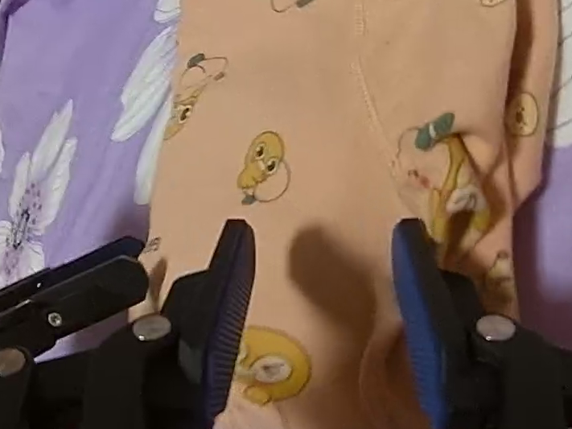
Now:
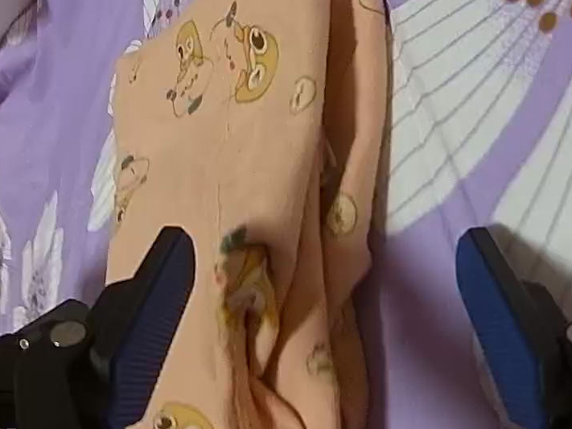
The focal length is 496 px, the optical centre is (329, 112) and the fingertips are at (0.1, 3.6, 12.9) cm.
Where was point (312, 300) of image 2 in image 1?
[500, 203]
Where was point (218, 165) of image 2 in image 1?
[349, 59]
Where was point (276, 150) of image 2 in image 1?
[466, 41]
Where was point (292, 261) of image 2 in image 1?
[493, 155]
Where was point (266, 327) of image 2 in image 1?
[473, 228]
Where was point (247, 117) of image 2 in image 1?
[396, 10]
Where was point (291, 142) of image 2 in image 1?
[493, 33]
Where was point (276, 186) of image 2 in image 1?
[477, 74]
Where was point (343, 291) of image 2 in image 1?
[520, 199]
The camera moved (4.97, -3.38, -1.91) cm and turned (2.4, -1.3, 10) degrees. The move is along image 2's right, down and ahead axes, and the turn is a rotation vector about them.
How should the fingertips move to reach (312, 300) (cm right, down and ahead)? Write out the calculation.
Same point in image 1: (500, 203)
Lens distortion: small
With the camera's turn undone = (500, 203) rotated by (-2.4, 1.3, -10) degrees = (529, 193)
Disparity in x = 529 - 312 = 217 px
Pixels from centre = 529 - 329 = 200 px
Depth = (focal length * move right - pixels from centre * move ahead) / disparity = (496 * 4.97 - 200 * (-1.91)) / 217 = (2465.12 - (-382)) / 217 = 2847.12 / 217 = 13.1 cm
Right of the camera: about -0.5 cm
Down from the camera: about 5.2 cm
Offset = (right, down, depth) - fingertips = (-0.5, 5.2, 13.1) - (0.1, 3.6, 12.9) = (-0.6, 1.6, 0.2) cm
Between the fingers? maybe
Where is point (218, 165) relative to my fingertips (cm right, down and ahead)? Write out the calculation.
Same point in image 1: (349, 59)
Lens distortion: small
With the camera's turn undone = (349, 59) rotated by (-2.4, 1.3, -10) degrees = (352, 76)
Disparity in x = 352 - 218 = 134 px
Pixels from centre = 352 - 329 = 23 px
Depth = (focal length * move right - pixels from centre * move ahead) / disparity = (496 * 4.97 - 23 * (-1.91)) / 134 = (2465.12 - (-43.93)) / 134 = 2509.05 / 134 = 18.7 cm
Right of the camera: about -4.3 cm
Down from the camera: about 2.1 cm
Offset = (right, down, depth) - fingertips = (-4.3, 2.1, 18.7) - (0.1, 3.6, 12.9) = (-4.4, -1.5, 5.8) cm
Between the fingers? no
